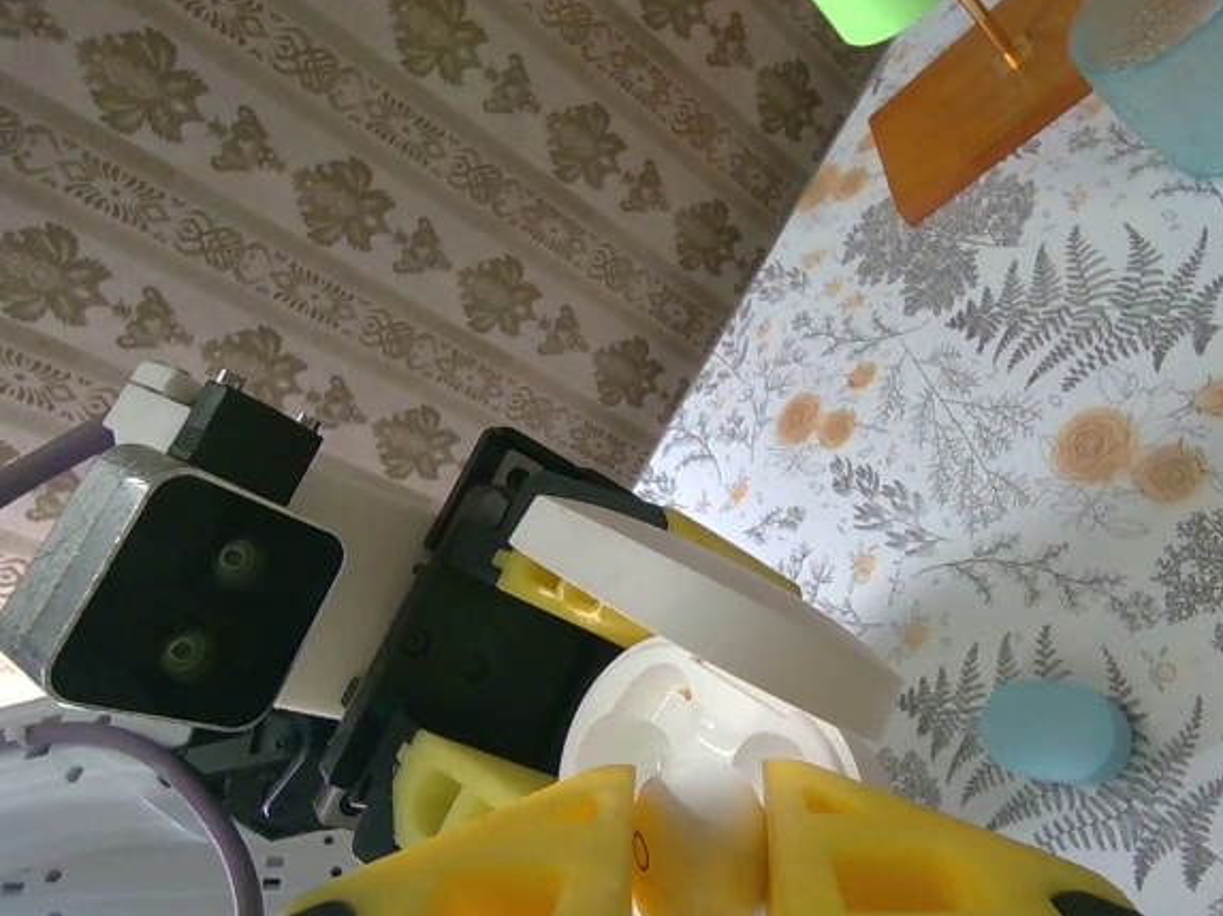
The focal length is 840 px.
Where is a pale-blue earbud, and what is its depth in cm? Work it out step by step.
Pixel: (1057, 729)
Edge pixels: (981, 718), (1132, 743)
Apparent size = √((1132 − 981)² + (743 − 718)²) = 153 px
Real size ≈ 6.0 cm
Depth = focal length × real size ÷ apparent size = 840 × 6.0 ÷ 153 = 32.9 cm
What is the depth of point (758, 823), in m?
0.085
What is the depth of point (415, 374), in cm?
68.0
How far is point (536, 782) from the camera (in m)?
0.152
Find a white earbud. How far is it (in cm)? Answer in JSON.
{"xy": [699, 842], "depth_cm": 8.2}
